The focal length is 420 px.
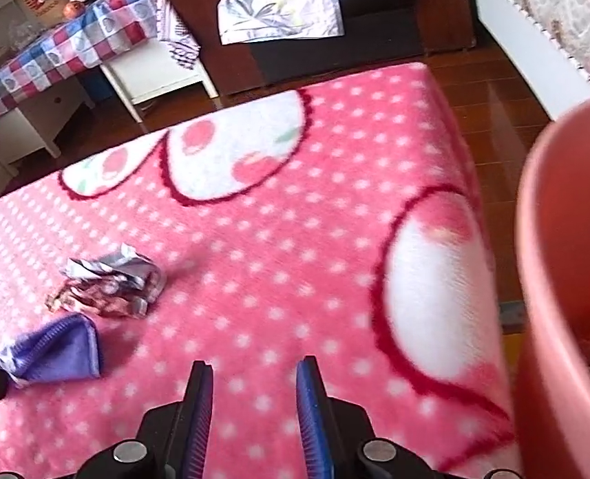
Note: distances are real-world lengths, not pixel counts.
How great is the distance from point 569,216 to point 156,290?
23.3cm

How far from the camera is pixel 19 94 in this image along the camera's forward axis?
1.475m

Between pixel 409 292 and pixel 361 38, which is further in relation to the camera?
pixel 361 38

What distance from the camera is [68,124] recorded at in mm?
1994

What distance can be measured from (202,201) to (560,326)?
22.0cm

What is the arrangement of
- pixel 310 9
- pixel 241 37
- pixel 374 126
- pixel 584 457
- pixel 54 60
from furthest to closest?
pixel 54 60
pixel 241 37
pixel 310 9
pixel 374 126
pixel 584 457

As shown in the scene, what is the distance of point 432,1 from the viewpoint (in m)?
1.094

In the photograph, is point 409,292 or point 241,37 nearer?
point 409,292

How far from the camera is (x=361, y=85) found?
0.281 m

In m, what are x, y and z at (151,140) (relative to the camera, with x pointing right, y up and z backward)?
(-0.117, 0.082, -0.328)

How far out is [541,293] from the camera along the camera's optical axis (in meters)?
0.119

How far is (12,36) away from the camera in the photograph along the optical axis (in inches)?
63.69

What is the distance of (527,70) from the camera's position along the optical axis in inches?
33.82

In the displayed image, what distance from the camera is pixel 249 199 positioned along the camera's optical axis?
0.256 metres

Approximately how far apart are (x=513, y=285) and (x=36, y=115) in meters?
1.987

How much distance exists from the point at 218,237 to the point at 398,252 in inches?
4.18

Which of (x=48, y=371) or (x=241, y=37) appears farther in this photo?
(x=241, y=37)

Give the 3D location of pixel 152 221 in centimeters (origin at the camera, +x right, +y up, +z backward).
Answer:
(-9.6, 1.3, -27.6)

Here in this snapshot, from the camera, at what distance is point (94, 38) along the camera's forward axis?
1.292m

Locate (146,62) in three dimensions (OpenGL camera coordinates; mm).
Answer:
(-544, 678, -1441)

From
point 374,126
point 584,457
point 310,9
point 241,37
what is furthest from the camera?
point 241,37

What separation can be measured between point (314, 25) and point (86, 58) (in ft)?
2.809
